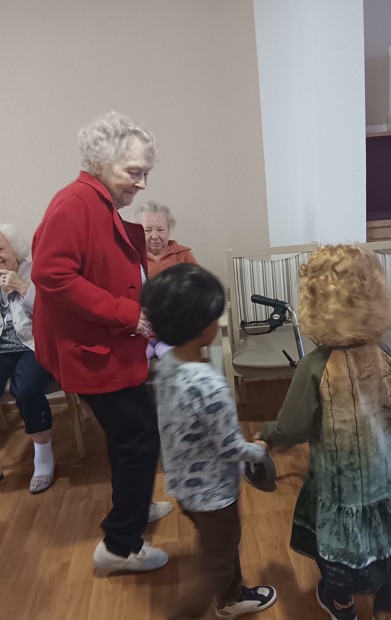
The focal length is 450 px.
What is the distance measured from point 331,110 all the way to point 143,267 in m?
1.45

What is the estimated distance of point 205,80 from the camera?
8.59ft

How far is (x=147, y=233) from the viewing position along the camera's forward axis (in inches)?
95.7

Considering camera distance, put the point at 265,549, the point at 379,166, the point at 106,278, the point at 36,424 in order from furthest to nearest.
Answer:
1. the point at 379,166
2. the point at 36,424
3. the point at 265,549
4. the point at 106,278

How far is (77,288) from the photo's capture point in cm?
121

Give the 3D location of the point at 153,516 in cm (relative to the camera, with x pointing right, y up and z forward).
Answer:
(-17, -84, 183)

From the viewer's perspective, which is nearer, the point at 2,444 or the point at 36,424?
the point at 36,424

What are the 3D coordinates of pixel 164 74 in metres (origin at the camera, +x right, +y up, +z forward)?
(-0.18, 1.35, 2.60)

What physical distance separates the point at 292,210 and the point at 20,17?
6.15ft

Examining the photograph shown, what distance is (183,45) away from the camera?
2570mm

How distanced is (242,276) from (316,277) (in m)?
1.54

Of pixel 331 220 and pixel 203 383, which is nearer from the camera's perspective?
pixel 203 383

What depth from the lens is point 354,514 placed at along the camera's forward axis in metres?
1.07

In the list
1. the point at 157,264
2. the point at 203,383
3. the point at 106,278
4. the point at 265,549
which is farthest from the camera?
the point at 157,264

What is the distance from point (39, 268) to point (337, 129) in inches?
69.6

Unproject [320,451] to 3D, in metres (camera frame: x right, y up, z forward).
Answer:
(0.30, -0.35, 1.10)

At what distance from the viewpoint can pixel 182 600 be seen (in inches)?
49.6

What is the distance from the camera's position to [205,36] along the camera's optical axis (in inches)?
101

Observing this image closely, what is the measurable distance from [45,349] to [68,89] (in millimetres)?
1853

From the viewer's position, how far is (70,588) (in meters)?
1.54

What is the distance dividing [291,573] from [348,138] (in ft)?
6.51

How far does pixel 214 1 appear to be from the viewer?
99.8 inches

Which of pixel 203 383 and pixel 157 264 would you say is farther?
pixel 157 264
